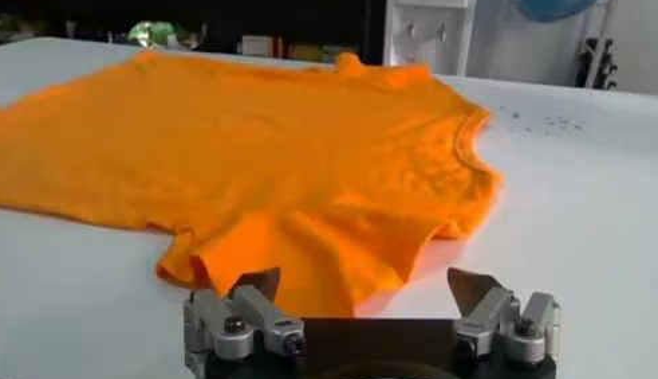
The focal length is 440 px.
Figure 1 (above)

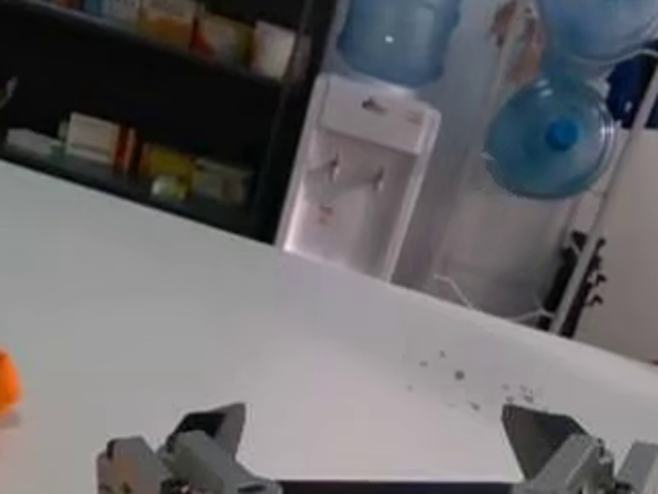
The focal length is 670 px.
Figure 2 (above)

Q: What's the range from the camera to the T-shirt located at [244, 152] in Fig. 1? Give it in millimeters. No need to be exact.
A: 427 mm
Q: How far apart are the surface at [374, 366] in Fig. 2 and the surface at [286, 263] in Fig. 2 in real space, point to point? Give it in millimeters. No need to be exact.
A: 178 mm
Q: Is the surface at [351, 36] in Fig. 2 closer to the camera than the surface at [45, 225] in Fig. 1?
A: No
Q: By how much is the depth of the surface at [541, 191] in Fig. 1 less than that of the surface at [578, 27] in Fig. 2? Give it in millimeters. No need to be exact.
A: 1024 mm
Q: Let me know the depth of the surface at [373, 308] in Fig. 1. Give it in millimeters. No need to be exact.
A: 259 mm
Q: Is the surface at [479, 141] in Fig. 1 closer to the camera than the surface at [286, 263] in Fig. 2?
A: Yes
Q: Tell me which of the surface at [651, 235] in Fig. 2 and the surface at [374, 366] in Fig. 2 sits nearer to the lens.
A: The surface at [374, 366] in Fig. 2
